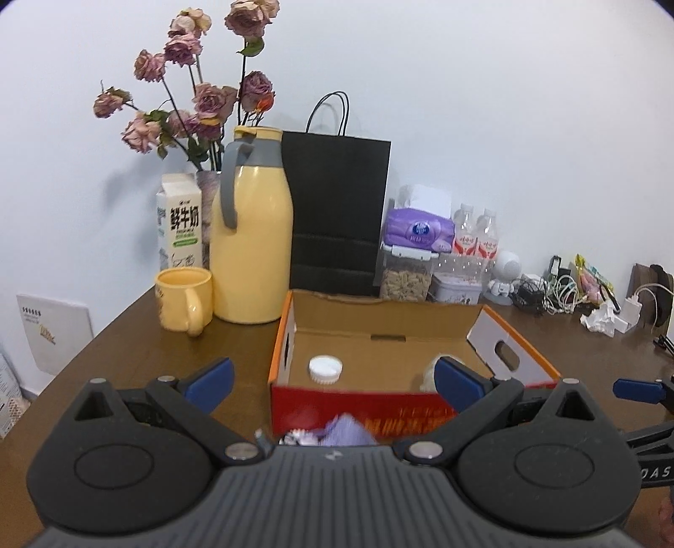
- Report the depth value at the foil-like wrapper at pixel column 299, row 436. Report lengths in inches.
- 10.5 inches
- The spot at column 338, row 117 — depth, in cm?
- 63.1 centimeters
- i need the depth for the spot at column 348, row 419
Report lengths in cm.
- 22.6 centimeters
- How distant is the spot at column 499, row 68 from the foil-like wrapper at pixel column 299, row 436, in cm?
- 88.6 centimeters
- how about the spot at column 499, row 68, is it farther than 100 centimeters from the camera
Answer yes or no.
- no
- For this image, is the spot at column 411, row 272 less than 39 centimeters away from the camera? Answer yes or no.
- no
